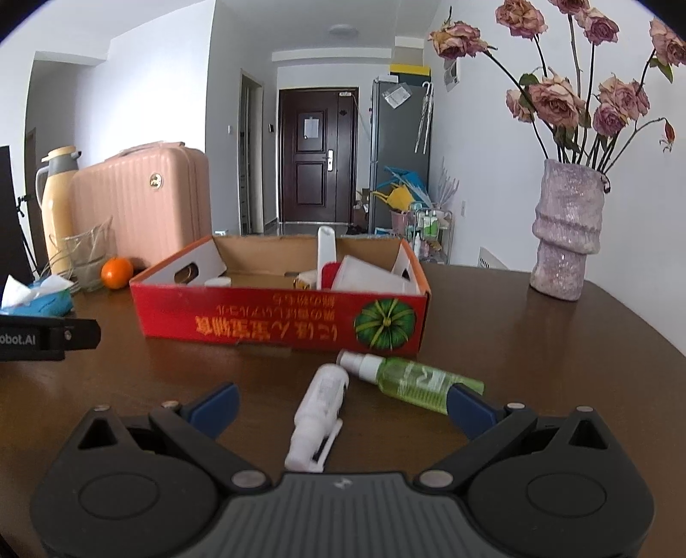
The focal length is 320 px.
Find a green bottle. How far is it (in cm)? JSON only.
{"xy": [412, 380], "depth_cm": 24.5}
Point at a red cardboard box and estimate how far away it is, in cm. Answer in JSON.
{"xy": [279, 318], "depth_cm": 30.9}
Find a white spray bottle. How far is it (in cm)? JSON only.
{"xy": [320, 412], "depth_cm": 21.3}
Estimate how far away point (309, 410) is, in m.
0.213
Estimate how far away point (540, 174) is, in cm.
87.1
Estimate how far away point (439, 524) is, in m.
0.043
